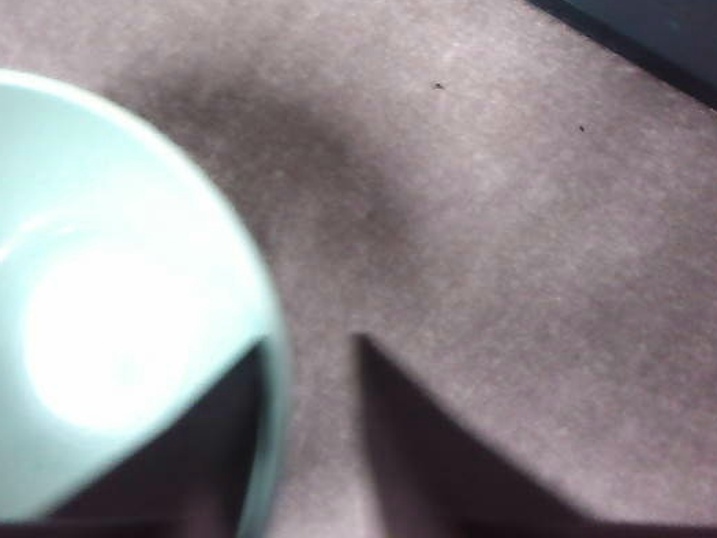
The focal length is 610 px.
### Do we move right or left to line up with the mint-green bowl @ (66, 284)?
Left, I think.

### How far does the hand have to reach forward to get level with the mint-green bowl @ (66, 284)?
That'd be 0.041 meters.

